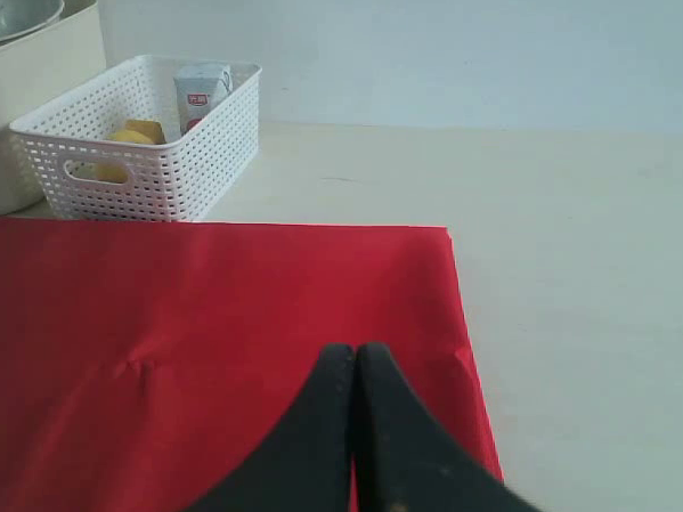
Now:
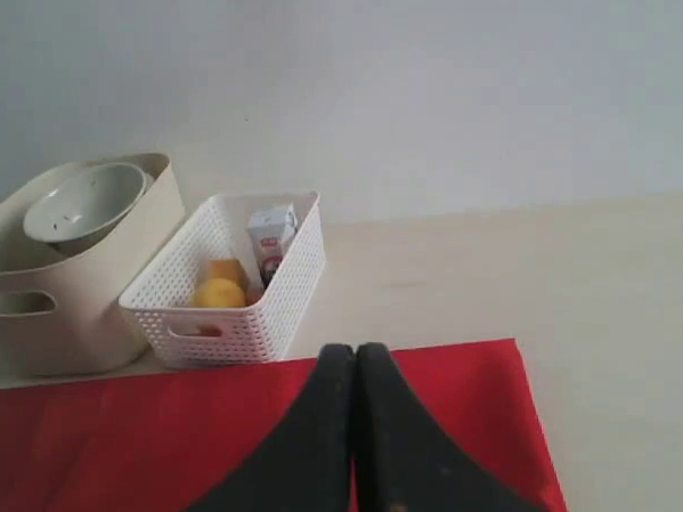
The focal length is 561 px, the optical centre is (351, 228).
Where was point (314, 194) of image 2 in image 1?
[255, 67]
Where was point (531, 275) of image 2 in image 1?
[473, 184]
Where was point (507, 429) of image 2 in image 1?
[429, 303]
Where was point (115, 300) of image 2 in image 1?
[5, 126]
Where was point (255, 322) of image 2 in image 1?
[168, 168]
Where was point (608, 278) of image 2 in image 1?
[549, 195]
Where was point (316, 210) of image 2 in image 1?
[255, 83]
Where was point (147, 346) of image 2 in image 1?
[40, 193]
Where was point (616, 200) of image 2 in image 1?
[565, 134]
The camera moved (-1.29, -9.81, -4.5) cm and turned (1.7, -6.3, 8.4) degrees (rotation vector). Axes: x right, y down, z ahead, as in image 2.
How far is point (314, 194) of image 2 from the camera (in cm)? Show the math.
In image 1: (255, 67)
Lens distortion: small
Corrected for the turn = (255, 67) rotated by (-1.7, 6.3, -8.4) degrees = (297, 98)
Shift in y = 98 - 194 = -96 px
Pixels from centre = 98 - 228 = -130 px
Depth = (focal length * move down - pixels from centre * move ahead) / shift = (561 * (-9.81) - (-130) * (-4.5)) / (-96) = (-5503.41 - 585) / (-96) = -6088.41 / (-96) = 63.4 cm
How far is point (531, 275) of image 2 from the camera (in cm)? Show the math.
In image 1: (473, 184)
Lens distortion: small
Corrected for the turn = (473, 184) rotated by (-1.7, 6.3, -8.4) degrees = (532, 177)
Shift in y = 177 - 275 = -98 px
Pixels from centre = 177 - 228 = -51 px
Depth = (focal length * move down - pixels from centre * move ahead) / shift = (561 * (-9.81) - (-51) * (-4.5)) / (-98) = (-5503.41 - 229.5) / (-98) = -5732.91 / (-98) = 58.5 cm
